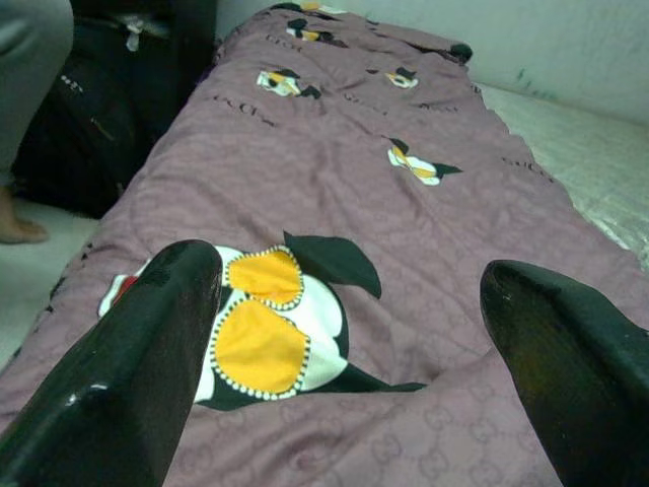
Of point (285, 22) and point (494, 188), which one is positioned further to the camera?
point (285, 22)

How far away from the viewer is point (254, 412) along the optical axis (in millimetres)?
232

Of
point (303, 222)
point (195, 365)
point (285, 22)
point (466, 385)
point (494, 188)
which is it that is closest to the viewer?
point (195, 365)

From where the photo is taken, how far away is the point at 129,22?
0.93 metres

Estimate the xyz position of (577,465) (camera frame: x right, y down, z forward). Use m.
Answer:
(0.041, 0.037, 0.068)

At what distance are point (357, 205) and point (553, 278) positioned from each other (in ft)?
1.36

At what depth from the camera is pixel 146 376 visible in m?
0.06

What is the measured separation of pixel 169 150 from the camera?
0.52 meters

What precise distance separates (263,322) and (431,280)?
0.18m

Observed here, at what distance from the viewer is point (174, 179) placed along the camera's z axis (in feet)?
1.50

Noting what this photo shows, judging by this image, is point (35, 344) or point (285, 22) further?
point (285, 22)

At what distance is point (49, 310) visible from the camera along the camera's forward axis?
0.32 m

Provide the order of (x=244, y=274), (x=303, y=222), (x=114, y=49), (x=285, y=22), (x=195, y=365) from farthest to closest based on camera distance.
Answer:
1. (x=285, y=22)
2. (x=114, y=49)
3. (x=303, y=222)
4. (x=244, y=274)
5. (x=195, y=365)

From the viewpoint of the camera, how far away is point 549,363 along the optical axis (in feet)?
0.24

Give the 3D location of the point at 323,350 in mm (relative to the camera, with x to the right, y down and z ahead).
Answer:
(-3, 79, 302)

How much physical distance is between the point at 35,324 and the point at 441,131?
0.69 metres

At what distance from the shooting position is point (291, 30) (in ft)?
3.56

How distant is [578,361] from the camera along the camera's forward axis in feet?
0.22

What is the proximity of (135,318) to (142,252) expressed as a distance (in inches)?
12.73

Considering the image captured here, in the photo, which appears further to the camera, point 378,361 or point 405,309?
point 405,309

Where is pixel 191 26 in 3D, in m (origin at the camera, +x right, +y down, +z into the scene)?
(-0.342, -0.537, 1.033)

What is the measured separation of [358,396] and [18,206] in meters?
1.04
